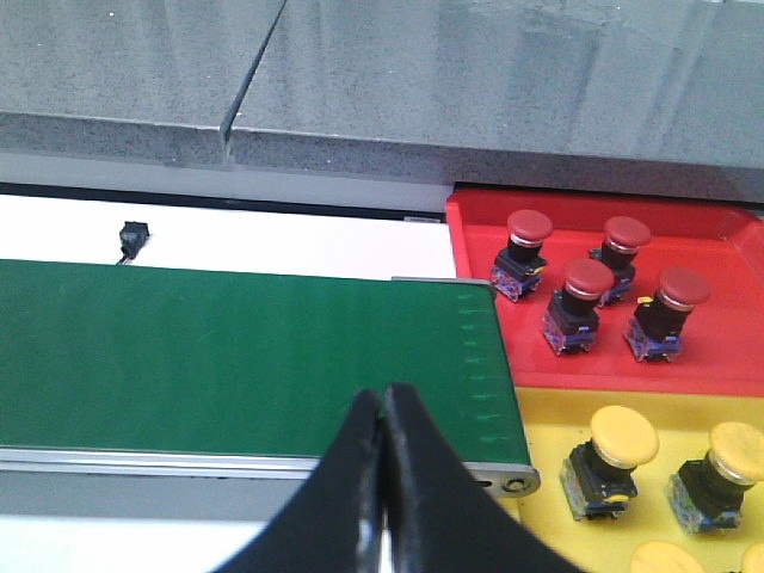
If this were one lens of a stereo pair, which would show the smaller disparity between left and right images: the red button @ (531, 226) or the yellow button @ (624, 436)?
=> the red button
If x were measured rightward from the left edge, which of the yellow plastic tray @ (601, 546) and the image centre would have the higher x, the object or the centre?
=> the object
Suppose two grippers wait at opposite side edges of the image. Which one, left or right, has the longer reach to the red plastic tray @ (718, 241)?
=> left
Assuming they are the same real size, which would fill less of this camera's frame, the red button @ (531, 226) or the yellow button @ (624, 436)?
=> the red button
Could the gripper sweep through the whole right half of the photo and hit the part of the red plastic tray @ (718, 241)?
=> yes
